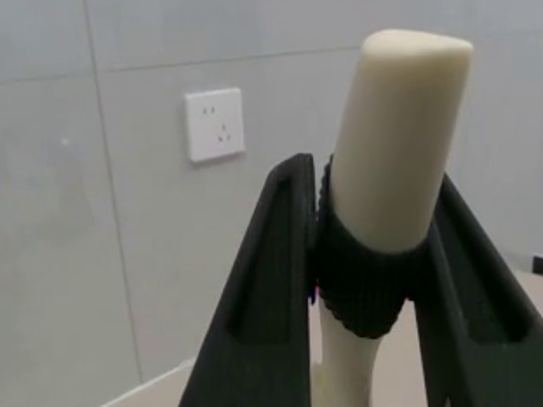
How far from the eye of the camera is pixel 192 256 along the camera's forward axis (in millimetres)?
711

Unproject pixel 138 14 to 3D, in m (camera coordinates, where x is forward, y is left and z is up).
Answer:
(0.589, 0.133, 0.191)

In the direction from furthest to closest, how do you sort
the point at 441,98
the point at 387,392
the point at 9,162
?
the point at 387,392, the point at 9,162, the point at 441,98

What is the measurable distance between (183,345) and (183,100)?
1.022 ft

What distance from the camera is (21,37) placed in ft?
1.74

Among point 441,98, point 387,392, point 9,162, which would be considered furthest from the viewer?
point 387,392

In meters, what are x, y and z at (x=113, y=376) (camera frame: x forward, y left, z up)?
(0.690, 0.186, -0.206)

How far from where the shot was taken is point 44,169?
1.881ft

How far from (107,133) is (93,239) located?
11.5 cm

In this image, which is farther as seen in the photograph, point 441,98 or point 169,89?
point 169,89

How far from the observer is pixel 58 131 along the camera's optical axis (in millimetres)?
572

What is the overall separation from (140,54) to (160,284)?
0.27 m

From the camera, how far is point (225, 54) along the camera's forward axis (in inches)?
26.17

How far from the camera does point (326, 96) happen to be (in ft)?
2.57

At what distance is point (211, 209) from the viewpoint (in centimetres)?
70.9

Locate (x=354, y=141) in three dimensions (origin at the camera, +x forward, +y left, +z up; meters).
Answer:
(0.089, -0.013, 0.010)

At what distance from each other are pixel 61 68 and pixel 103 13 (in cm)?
6.8

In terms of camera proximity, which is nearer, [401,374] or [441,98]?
[441,98]

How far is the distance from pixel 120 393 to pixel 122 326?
9.4 centimetres

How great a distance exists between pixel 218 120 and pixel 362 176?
600mm

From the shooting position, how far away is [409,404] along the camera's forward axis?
2.239 ft

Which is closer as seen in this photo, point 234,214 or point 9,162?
point 9,162

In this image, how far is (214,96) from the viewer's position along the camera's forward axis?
0.67 metres
